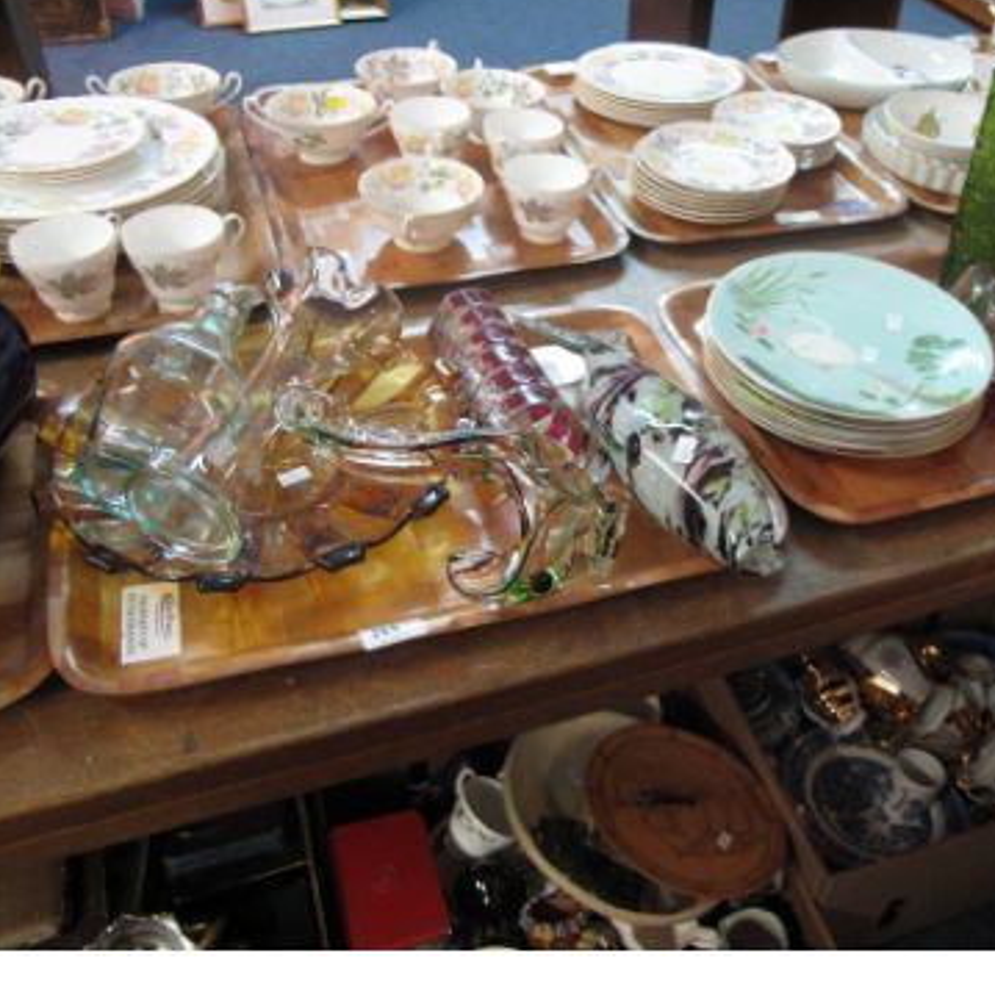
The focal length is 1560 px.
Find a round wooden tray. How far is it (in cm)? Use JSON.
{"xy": [683, 813], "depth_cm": 158.8}
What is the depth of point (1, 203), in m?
1.326
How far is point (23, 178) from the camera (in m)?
1.335
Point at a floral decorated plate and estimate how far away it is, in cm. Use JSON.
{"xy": [849, 336], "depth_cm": 132.1}
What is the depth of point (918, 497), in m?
1.235
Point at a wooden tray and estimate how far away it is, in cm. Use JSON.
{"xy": [331, 597], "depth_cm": 111.7}
